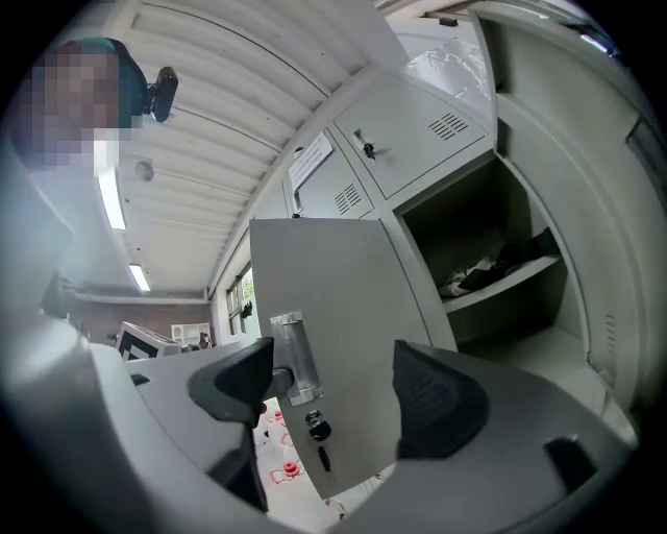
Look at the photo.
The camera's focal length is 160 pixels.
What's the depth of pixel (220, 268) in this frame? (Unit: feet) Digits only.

9.3

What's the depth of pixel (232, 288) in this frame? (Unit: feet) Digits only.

11.6

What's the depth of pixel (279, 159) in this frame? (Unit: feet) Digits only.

4.7

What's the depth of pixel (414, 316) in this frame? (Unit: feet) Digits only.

0.8

